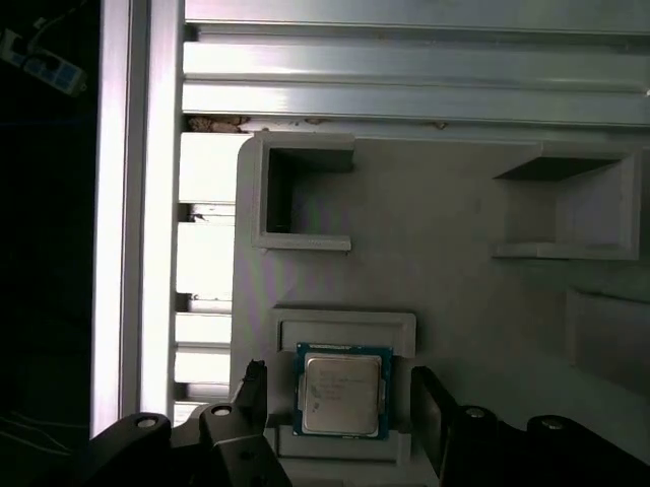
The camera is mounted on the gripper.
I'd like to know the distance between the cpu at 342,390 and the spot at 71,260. 108.0cm
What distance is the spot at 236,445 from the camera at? 9.1cm
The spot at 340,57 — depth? 17.7cm
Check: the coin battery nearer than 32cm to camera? I don't see a coin battery.
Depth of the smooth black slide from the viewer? This photo doesn't show any smooth black slide.
